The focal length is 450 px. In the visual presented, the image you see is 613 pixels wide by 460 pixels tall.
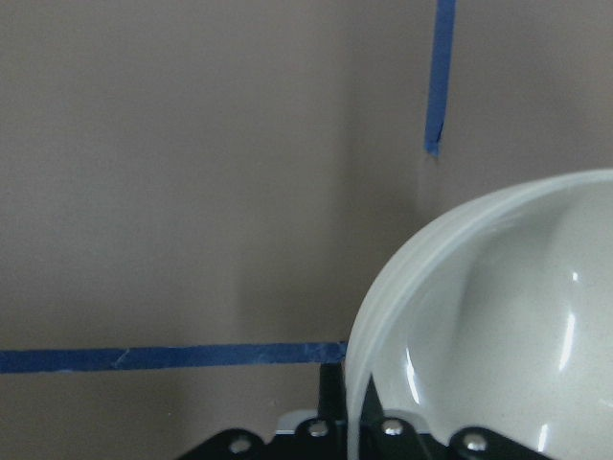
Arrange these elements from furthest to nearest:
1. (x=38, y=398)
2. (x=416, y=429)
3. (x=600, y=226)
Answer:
(x=38, y=398) → (x=600, y=226) → (x=416, y=429)

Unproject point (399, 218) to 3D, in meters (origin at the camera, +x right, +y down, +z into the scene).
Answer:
(0.044, -0.005, 0.232)

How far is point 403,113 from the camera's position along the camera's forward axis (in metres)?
0.224

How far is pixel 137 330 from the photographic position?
0.215 meters

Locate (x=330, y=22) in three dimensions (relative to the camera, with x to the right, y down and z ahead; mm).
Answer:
(8, -97, 210)

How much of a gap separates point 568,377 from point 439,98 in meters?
0.145

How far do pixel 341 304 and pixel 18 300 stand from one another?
151 mm

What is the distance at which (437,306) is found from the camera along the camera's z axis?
0.199m

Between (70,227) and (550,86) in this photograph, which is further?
(550,86)

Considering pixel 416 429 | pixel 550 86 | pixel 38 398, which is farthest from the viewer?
pixel 550 86

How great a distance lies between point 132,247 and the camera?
0.208 m

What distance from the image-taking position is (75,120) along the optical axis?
19.5 centimetres

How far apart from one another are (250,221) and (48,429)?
139 millimetres

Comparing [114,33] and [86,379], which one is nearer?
[114,33]

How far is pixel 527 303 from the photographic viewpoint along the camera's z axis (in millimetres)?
202

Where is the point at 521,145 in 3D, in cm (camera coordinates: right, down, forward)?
(11.1, -4.5, 23.9)

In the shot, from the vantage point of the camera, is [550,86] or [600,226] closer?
[600,226]

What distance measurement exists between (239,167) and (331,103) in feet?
0.177

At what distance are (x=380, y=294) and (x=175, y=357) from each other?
0.111 meters

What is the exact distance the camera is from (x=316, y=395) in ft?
0.782

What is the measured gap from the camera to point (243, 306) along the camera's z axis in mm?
223

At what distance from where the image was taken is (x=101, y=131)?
19.8 cm

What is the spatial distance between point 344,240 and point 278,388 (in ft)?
0.278
